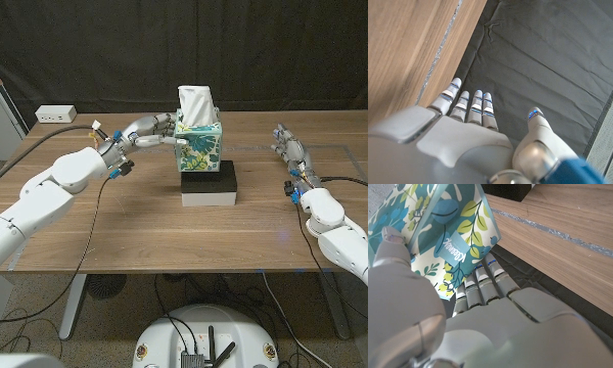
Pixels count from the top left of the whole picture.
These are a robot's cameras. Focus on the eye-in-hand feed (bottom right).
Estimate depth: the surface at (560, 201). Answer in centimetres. About 23.4cm
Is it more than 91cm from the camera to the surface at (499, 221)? No
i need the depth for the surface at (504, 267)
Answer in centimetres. About 62.1cm
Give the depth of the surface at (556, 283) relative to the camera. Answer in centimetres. About 51.0cm
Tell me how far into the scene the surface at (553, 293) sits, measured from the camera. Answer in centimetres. About 50.1cm
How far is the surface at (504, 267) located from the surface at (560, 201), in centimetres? About 40.1cm
